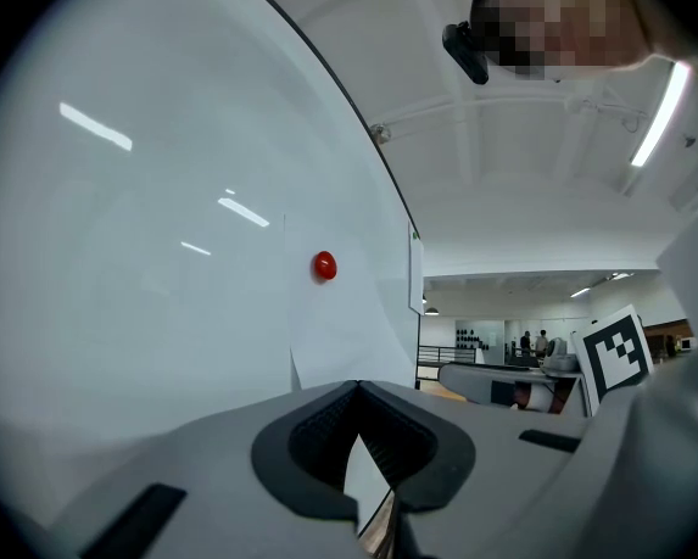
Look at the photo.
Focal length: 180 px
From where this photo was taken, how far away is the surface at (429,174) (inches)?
80.0 in
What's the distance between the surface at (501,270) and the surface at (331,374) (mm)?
2842 mm
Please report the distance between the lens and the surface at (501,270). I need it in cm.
206.9 cm
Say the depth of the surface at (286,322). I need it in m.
0.145 m
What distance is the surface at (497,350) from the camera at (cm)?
412.5 cm
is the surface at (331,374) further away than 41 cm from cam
no
